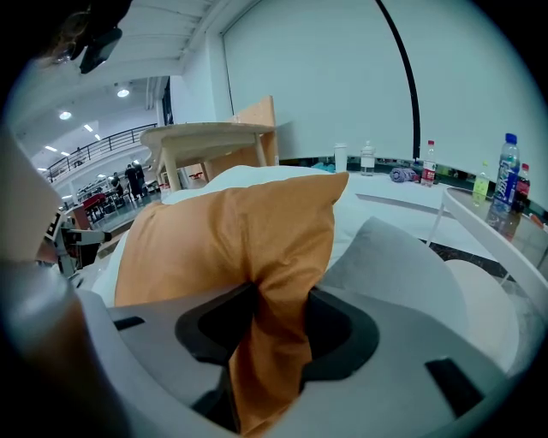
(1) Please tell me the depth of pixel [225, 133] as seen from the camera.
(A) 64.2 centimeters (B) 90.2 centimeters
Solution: (A)
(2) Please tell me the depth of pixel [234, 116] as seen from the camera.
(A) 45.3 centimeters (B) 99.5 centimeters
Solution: (B)
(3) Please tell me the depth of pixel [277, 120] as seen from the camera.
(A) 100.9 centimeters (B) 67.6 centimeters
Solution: (A)
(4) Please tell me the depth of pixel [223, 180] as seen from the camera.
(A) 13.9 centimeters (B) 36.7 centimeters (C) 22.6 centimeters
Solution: (B)
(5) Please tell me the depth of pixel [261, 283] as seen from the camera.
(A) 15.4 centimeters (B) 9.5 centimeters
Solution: (B)
